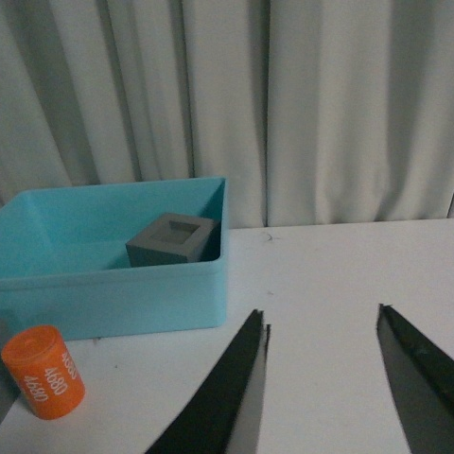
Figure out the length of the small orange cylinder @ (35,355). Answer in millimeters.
about 90 mm
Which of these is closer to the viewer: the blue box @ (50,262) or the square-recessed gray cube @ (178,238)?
the square-recessed gray cube
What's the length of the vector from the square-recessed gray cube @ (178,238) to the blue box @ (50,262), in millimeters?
about 249 mm
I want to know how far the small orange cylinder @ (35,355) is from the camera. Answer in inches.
about 12.7 in
